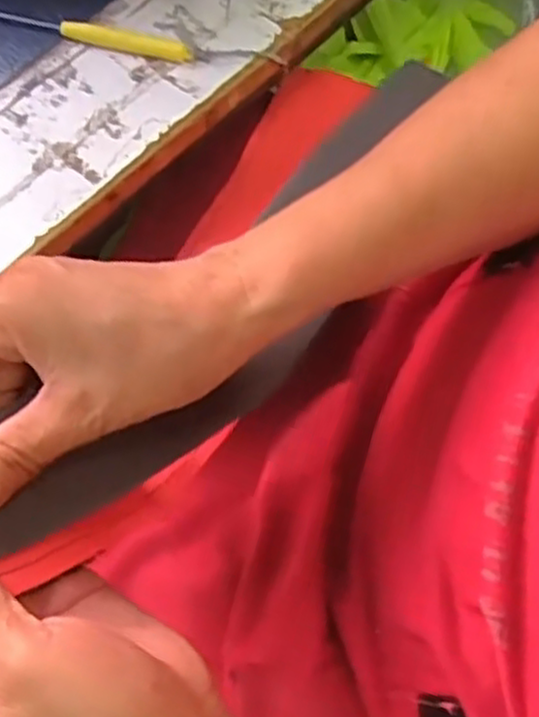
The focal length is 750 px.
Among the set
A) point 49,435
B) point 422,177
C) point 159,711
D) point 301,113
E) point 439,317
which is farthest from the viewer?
point 301,113

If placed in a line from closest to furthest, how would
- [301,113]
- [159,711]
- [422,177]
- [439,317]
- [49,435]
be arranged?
[159,711] < [49,435] < [422,177] < [439,317] < [301,113]

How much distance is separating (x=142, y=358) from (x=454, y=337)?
17.4 centimetres

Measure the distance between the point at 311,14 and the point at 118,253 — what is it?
0.250 meters

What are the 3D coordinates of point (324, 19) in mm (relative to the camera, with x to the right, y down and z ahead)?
(35, -215, 478)

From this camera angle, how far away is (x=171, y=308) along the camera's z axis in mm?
262

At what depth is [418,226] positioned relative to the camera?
29.5 cm

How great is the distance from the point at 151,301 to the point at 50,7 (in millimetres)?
276

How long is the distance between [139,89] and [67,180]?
0.237 feet

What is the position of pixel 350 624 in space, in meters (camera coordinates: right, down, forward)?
(0.037, 0.121, 0.339)

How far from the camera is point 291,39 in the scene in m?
0.457

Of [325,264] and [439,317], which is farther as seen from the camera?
[439,317]

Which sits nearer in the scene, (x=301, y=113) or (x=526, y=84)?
(x=526, y=84)

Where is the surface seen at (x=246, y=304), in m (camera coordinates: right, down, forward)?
(-0.008, -0.020, 0.271)

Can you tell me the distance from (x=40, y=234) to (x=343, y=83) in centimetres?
25.7

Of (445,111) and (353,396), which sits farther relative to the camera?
(353,396)

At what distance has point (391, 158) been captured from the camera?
0.990 feet

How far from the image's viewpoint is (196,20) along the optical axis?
44.8cm

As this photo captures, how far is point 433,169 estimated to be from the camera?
0.959ft

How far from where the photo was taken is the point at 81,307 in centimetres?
25.5

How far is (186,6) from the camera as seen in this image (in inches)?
17.73

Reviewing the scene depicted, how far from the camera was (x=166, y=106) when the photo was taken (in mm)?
427

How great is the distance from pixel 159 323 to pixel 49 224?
0.552ft
